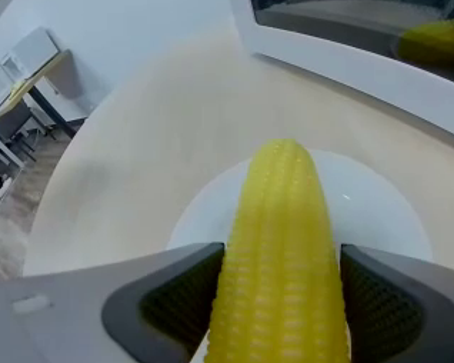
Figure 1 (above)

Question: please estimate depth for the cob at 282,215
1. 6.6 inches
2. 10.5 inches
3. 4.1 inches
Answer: 3.

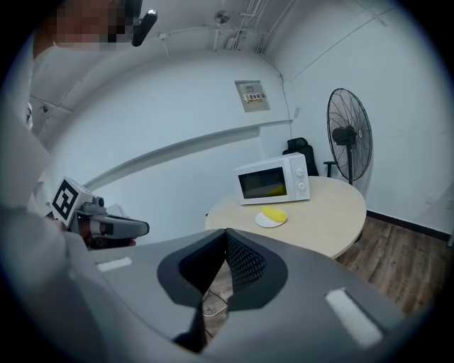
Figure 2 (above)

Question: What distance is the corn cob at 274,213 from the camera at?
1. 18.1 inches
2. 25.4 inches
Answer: 1.

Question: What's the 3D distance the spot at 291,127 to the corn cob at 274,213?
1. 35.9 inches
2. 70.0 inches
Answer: 2.

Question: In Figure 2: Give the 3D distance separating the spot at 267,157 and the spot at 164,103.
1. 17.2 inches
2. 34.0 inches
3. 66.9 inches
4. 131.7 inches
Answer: 3.

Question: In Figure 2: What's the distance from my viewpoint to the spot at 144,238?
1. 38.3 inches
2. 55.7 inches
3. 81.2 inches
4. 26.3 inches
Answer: 2.

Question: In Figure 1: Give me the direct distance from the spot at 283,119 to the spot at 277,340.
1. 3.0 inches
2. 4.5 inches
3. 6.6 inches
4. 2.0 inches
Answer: 3.

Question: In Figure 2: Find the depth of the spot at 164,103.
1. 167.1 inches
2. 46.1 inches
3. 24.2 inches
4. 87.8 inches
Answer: 2.

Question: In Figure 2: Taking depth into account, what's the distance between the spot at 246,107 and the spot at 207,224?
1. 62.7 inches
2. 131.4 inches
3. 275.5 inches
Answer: 1.

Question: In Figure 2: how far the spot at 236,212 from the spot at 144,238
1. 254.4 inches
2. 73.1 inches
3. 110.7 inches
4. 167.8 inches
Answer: 2.

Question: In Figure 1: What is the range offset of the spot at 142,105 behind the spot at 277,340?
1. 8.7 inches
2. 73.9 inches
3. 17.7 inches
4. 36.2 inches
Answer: 1.

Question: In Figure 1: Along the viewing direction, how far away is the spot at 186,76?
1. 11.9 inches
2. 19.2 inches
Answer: 1.

